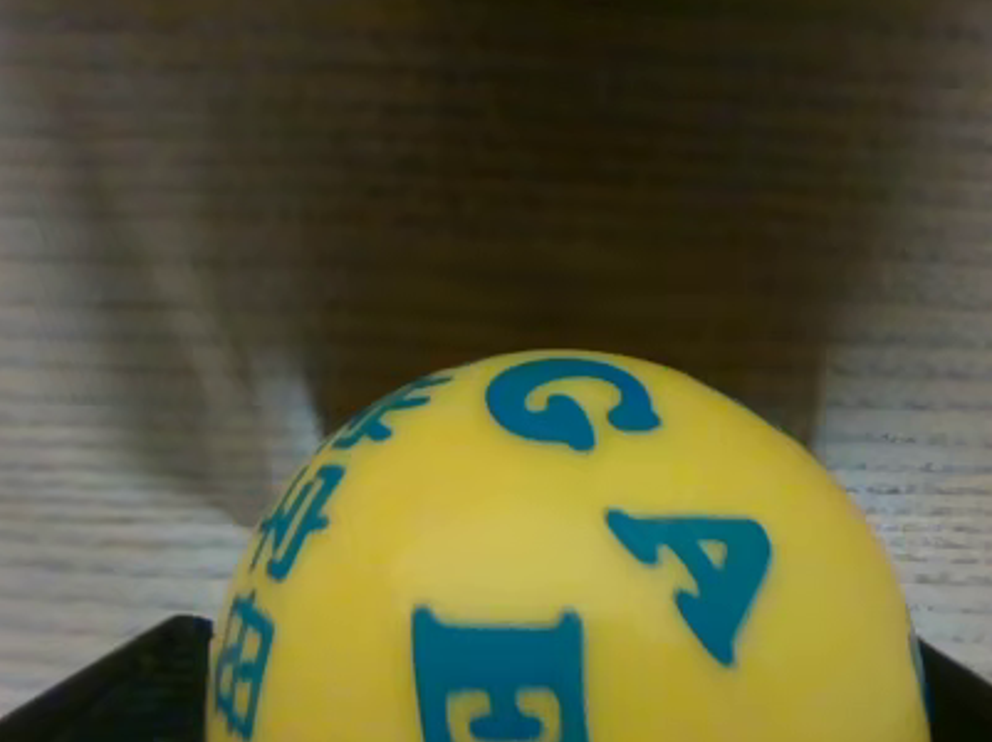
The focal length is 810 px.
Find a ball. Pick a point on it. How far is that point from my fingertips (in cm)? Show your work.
Where the fingertips would meet: at (508, 661), depth ≈ 9.5 cm
Ball: at (567, 619), depth ≈ 5.5 cm
Ahead = object depth - fingertip depth = 5.5 - 9.5 = -4.0 cm
Right of the fingertips ≈ 0.4 cm
Down from the fingertips ≈ -1.7 cm
Total distance = √(ahead² + right² + down²) = √((-4.0)² + 0.4² + (-1.7)²) = 4.4 cm
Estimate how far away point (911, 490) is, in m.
0.11
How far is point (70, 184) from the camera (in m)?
0.09
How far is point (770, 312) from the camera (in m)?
0.10
